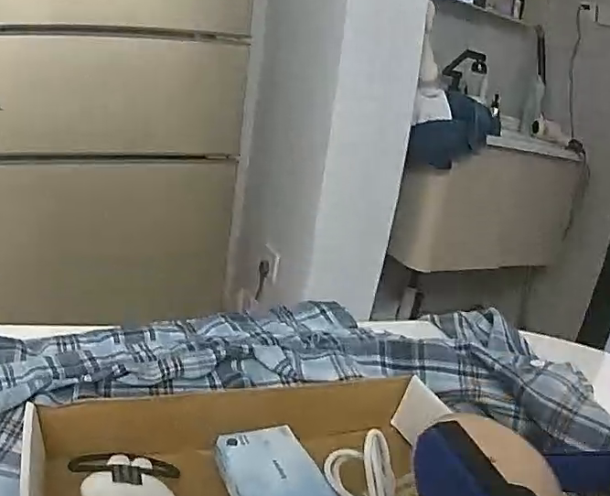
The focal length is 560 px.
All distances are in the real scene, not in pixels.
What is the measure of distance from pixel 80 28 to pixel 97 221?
388mm

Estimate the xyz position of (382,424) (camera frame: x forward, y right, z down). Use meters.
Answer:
(0.366, 0.056, 0.117)

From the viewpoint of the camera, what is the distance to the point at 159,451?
0.299 metres

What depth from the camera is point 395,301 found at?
217.4 cm

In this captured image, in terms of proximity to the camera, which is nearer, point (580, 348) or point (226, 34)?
point (580, 348)

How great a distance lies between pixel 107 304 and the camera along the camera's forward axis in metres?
1.152

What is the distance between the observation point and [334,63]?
4.312 feet

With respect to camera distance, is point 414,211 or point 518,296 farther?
point 518,296

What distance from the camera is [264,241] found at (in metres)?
1.680

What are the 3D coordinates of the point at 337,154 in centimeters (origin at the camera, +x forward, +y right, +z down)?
(137.2, 8.2, -22.8)

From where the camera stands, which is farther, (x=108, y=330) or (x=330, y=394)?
(x=108, y=330)

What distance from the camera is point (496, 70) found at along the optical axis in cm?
206.2

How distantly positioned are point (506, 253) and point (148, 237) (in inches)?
46.73

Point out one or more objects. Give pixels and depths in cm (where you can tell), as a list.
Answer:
- black band (155, 469)
- light blue tissue pack (275, 482): 26.3 cm

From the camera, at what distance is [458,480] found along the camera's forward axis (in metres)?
0.098

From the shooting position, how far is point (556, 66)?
2058 mm

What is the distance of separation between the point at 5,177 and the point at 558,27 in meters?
2.099

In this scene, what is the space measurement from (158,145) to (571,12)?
71.37 inches
